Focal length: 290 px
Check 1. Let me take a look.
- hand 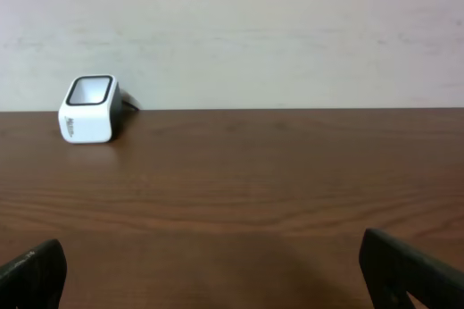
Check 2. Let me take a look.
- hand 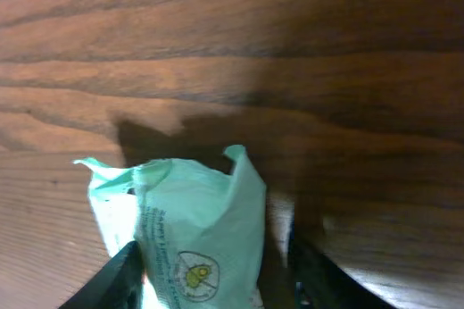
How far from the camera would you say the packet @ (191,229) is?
The camera is 78 mm from the packet @ (191,229).
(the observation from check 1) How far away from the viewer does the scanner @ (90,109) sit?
About 476 mm from the camera.
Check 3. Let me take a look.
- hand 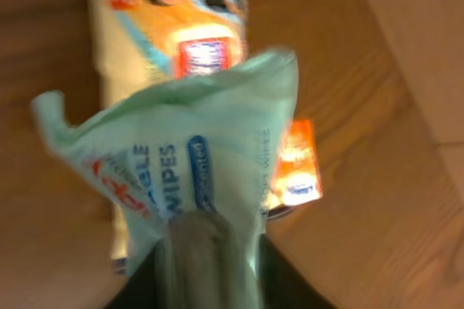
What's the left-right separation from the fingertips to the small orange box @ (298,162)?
For the small orange box @ (298,162): 81 mm to the right.
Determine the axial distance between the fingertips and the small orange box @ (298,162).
161 mm or so.
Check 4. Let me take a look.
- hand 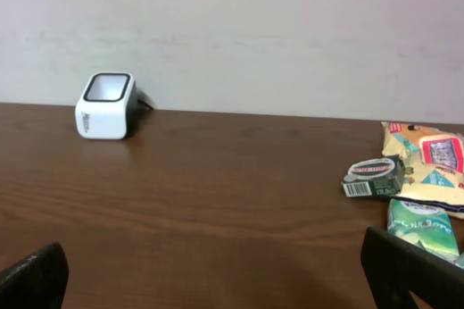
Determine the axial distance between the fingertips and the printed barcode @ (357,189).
About 241 mm, forward only.
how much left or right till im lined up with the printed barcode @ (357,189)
Roughly 188 mm to the right.
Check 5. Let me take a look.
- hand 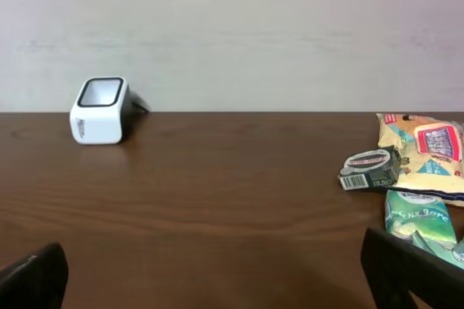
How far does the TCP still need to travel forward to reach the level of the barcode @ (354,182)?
Around 245 mm forward.
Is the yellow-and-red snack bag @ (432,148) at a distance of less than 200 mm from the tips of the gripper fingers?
No.
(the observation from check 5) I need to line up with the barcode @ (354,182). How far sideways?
185 mm to the right, approximately.
